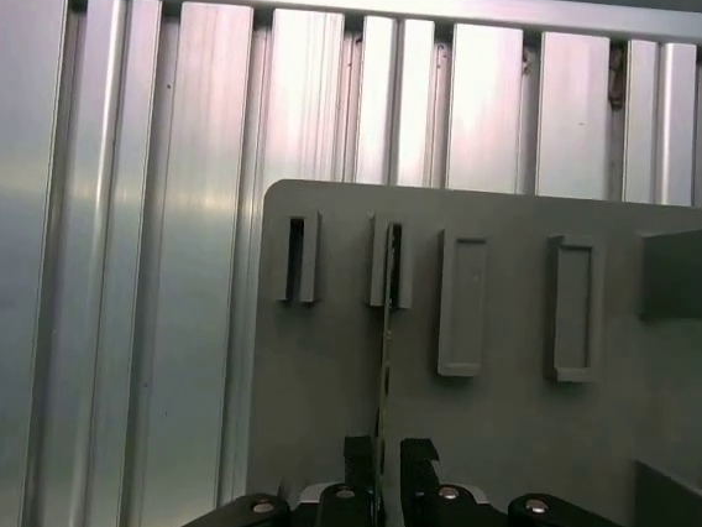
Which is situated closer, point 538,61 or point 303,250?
point 303,250

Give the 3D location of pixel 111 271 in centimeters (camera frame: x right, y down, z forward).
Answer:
(-10.1, 0.3, 20.7)

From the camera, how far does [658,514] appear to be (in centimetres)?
18.7

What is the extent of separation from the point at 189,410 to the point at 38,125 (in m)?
0.137

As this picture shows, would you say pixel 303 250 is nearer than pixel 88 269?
Yes

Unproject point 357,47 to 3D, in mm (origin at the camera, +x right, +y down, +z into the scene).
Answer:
(3, -97, 219)

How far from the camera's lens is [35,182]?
0.207 m

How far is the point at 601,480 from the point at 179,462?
0.176m

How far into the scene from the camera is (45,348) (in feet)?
0.670

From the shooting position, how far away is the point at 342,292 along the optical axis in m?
0.200

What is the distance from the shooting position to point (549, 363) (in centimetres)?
19.9

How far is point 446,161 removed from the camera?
213 millimetres

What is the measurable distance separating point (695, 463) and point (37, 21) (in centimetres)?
33.7

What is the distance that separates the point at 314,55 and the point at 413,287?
0.109m

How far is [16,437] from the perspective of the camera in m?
0.201

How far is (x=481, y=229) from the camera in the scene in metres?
0.201

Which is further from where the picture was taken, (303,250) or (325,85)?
(325,85)

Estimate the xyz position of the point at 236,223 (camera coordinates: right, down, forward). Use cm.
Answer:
(-4.9, -1.7, 21.0)

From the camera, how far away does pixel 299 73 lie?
8.38 inches

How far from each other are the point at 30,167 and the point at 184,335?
9.8cm

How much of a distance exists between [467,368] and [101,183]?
0.559 feet
